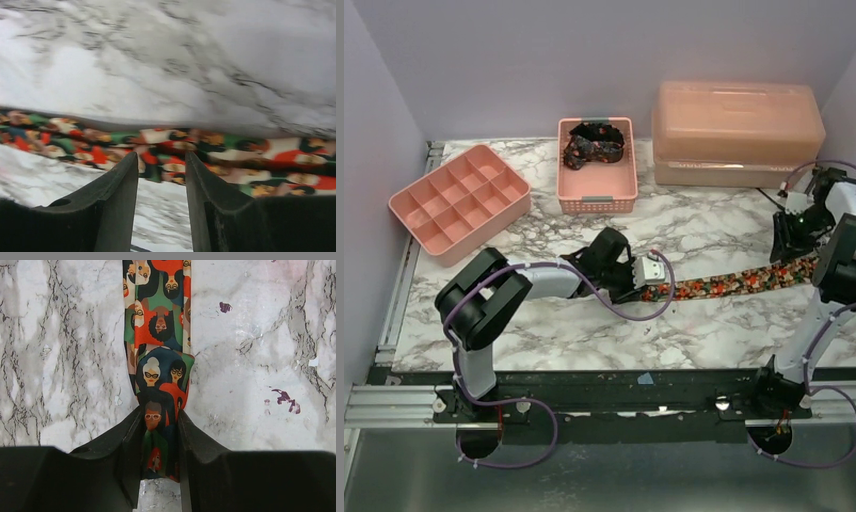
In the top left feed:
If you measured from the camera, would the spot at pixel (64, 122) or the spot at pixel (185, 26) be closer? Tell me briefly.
The spot at pixel (185, 26) is the nearer one.

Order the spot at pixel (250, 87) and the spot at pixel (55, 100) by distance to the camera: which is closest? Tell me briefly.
The spot at pixel (250, 87) is closest.

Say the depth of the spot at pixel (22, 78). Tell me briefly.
Around 18.4 cm.

